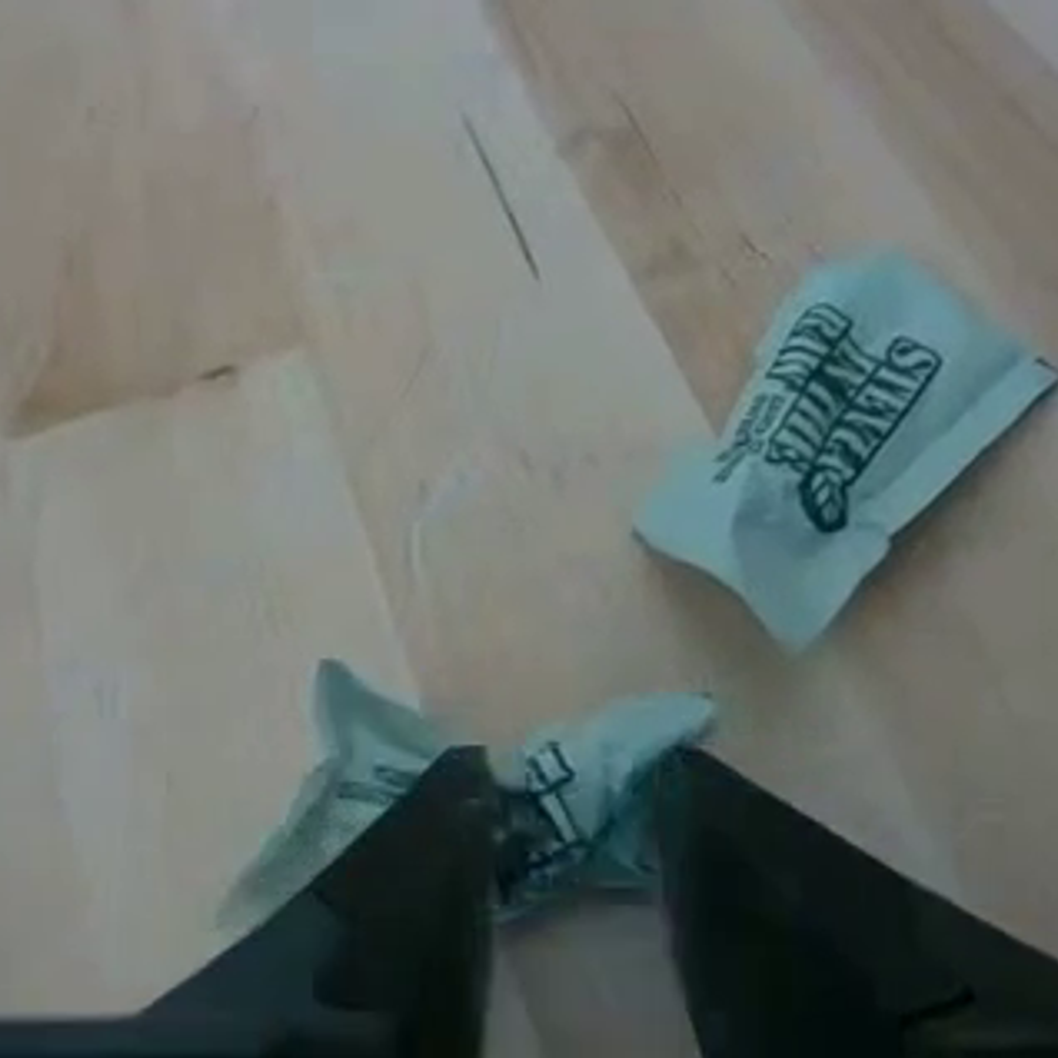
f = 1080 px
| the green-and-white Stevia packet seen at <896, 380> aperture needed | 25 mm |
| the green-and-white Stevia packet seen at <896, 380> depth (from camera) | 131 mm |
